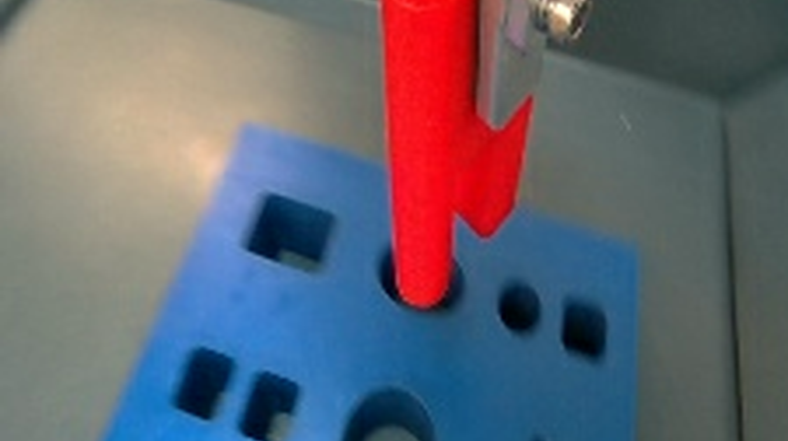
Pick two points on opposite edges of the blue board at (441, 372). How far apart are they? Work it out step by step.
Actual span ≈ 23.5 cm
Edges: (134, 372), (635, 372)
Span in pixels = 635 - 134 = 501 px
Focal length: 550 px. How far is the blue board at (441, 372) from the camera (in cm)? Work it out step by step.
Depth = focal length × actual span / span in pixels = 550 × 23.5 / 501 = 25.8 cm
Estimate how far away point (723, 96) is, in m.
0.402
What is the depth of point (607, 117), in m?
0.396
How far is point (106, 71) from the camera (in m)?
0.386
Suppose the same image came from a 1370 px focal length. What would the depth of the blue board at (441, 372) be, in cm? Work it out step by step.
Depth = focal length × actual span / span in pixels = 1370 × 23.5 / 501 = 64.3 cm
